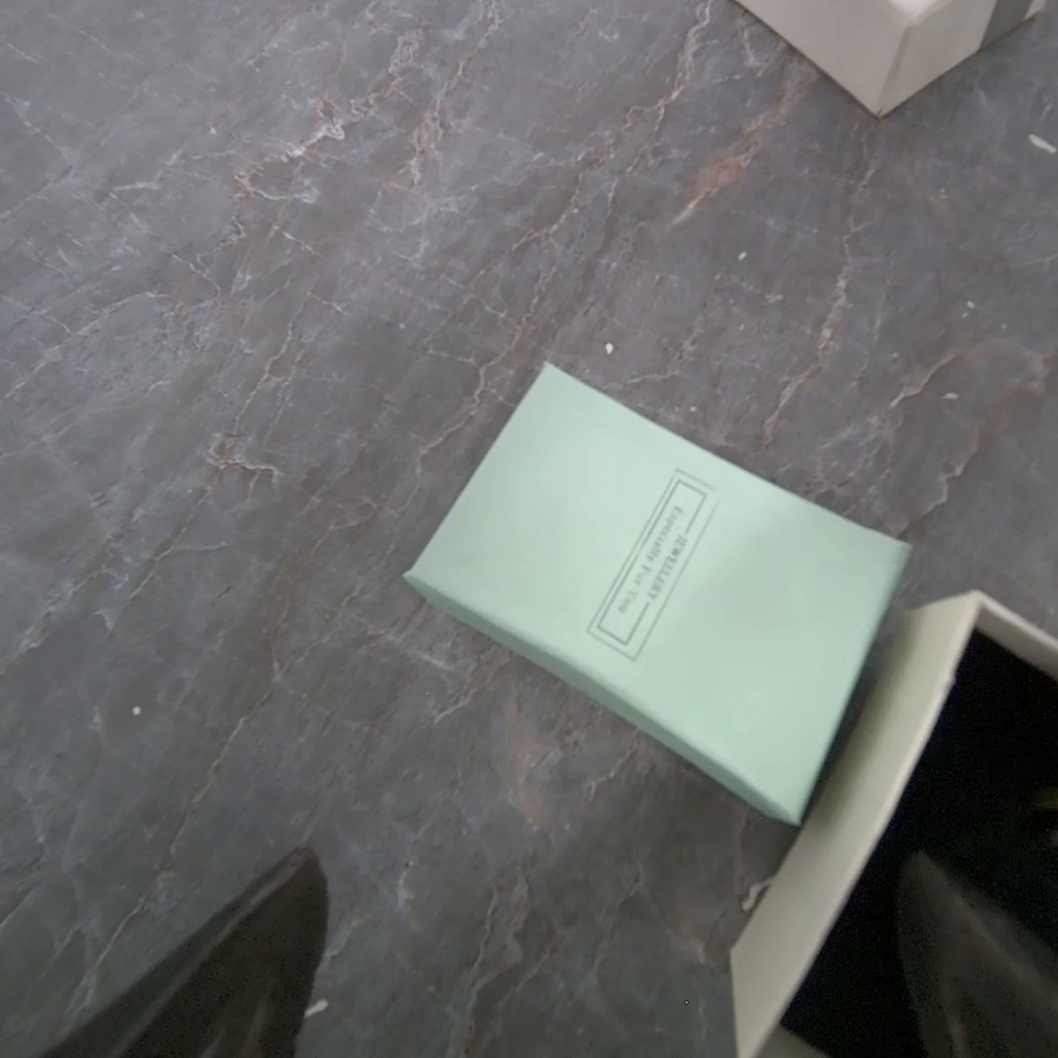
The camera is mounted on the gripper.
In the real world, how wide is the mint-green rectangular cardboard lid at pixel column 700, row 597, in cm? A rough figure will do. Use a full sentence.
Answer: Side to side, the width of the mint-green rectangular cardboard lid at pixel column 700, row 597 is about 5 centimetres.
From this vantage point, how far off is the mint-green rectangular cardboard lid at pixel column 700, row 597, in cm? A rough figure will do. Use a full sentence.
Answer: The mint-green rectangular cardboard lid at pixel column 700, row 597 is at a depth of 11 centimetres.
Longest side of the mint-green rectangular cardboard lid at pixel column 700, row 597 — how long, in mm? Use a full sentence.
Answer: Tip to tip, the mint-green rectangular cardboard lid at pixel column 700, row 597 measures about 79 millimetres.
